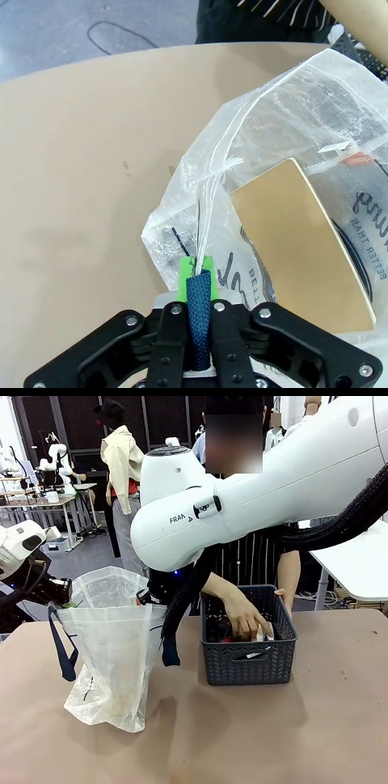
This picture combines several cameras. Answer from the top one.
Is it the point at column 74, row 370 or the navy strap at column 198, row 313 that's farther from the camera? navy strap at column 198, row 313
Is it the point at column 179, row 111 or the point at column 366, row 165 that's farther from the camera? point at column 179, row 111
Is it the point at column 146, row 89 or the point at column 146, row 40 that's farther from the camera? point at column 146, row 40
